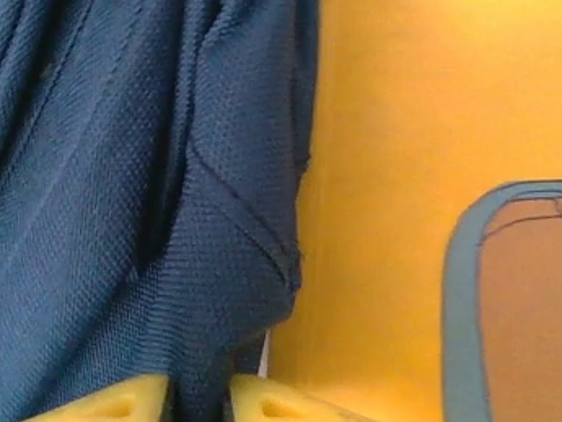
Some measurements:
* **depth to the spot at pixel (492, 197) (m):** 0.103
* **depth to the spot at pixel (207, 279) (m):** 0.090
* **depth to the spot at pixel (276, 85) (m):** 0.095
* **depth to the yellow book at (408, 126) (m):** 0.107
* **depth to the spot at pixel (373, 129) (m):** 0.109
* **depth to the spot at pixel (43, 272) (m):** 0.098
